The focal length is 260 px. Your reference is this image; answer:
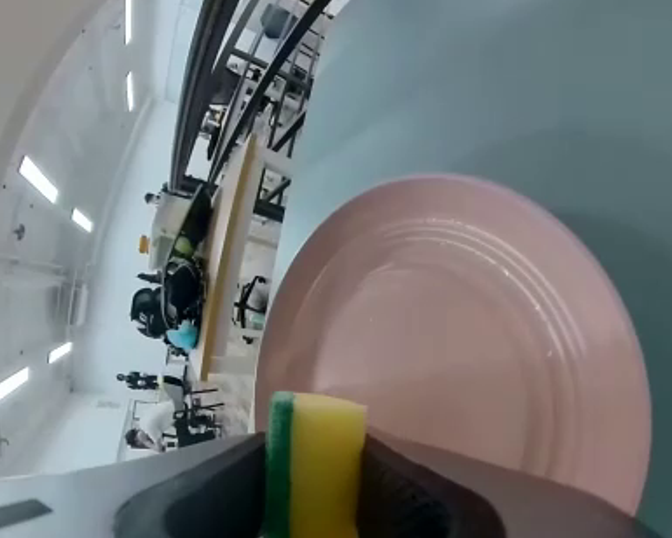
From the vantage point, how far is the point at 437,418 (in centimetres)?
11.9

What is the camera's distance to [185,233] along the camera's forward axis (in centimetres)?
105.9

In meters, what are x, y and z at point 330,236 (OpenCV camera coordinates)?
(-0.004, -0.023, 0.188)

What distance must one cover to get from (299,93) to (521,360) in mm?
2777

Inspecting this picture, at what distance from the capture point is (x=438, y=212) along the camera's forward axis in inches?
5.04

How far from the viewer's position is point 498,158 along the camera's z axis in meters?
0.13

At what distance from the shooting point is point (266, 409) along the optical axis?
20.8 centimetres

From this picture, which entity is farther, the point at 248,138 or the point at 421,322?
the point at 248,138

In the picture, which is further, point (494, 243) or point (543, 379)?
point (494, 243)

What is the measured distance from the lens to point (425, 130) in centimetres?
18.0

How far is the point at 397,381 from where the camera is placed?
14.6 centimetres

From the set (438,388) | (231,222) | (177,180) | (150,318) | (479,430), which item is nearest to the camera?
(479,430)

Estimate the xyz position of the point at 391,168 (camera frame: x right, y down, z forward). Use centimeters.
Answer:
(4.3, -7.7, 20.0)

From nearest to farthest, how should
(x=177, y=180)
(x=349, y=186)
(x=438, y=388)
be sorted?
(x=438, y=388) < (x=349, y=186) < (x=177, y=180)

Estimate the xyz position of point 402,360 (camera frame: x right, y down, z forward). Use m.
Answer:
(0.039, 0.053, 0.147)

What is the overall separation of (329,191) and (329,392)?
19.3 cm

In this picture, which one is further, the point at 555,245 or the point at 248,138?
the point at 248,138

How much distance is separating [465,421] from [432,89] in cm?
21.9

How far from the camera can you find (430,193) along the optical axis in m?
0.12

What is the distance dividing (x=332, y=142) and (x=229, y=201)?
0.64 meters

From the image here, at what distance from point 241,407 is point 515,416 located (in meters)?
3.11

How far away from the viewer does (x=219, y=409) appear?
3179mm

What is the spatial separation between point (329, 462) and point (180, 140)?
1.32m
